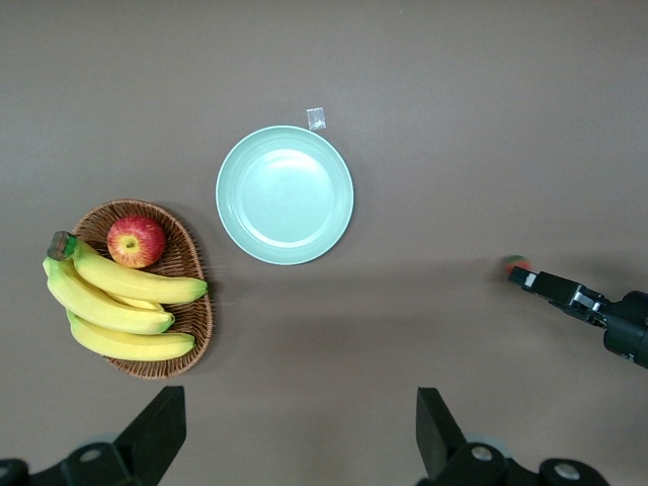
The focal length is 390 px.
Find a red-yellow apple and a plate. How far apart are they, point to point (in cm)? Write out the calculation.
Red-yellow apple: at (136, 237), depth ~ 54.1 cm
Plate: at (285, 186), depth ~ 57.8 cm
Difference in the image plane ~ 21.6 cm
Depth difference = 57.8 - 54.1 = 3.7 cm
Distance = sqrt(difference in the image plane**2 + depth difference**2) = sqrt(21.6**2 + 3.7**2) = 21.9 cm
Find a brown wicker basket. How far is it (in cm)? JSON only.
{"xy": [178, 262], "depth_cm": 59.6}
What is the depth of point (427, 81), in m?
0.55
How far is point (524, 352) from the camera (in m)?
0.60
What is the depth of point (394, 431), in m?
0.63
